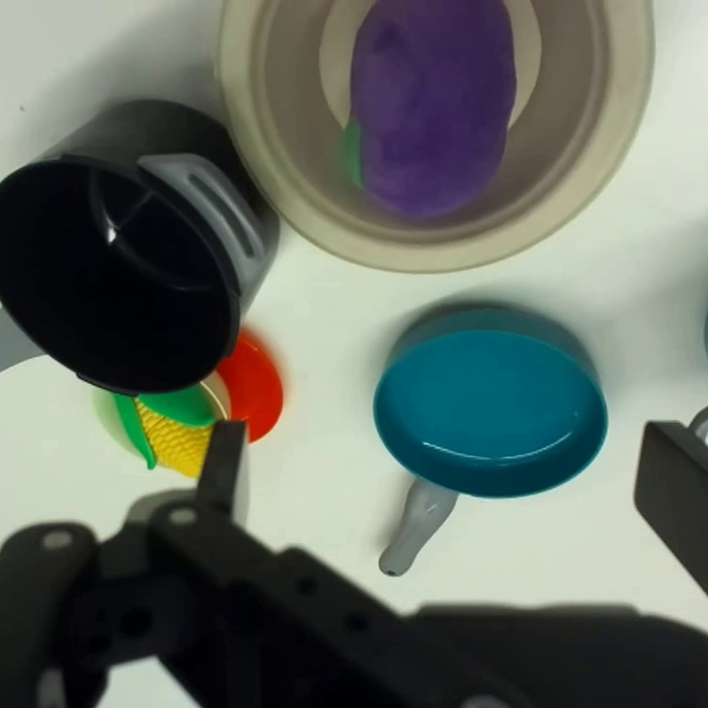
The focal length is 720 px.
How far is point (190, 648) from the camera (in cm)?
11.6
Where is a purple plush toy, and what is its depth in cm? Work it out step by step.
Pixel: (432, 65)
Opposite edges: (352, 109), (511, 109)
Apparent span = 511 - 352 = 159 px
Actual span: about 5.7 cm
Depth = focal length * actual span / apparent span = 720 * 5.7 / 159 = 25.8 cm
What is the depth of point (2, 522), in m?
0.575
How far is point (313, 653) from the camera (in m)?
0.082
